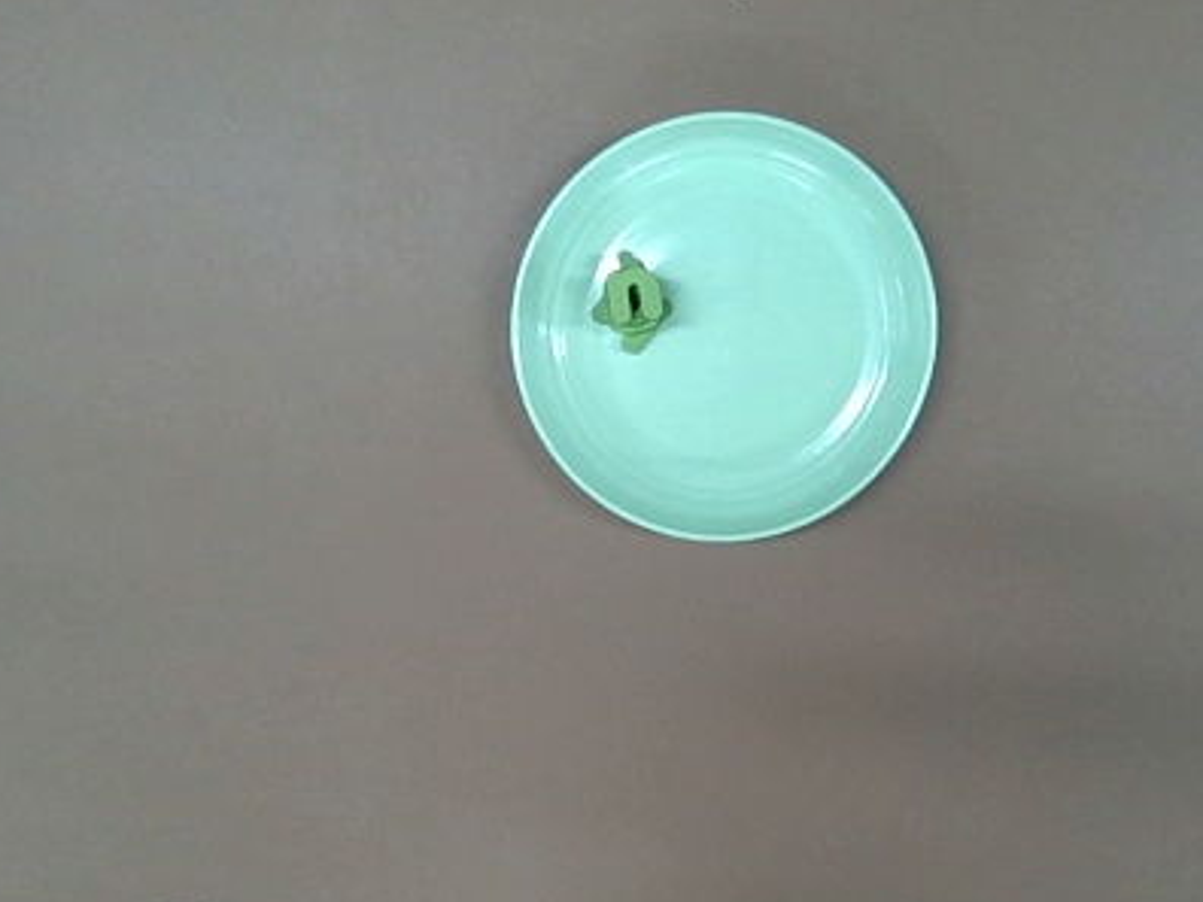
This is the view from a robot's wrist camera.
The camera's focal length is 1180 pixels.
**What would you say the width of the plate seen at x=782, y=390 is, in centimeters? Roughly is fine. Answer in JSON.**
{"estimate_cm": 20}

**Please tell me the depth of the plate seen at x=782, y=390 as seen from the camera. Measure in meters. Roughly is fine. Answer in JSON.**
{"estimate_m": 0.58}

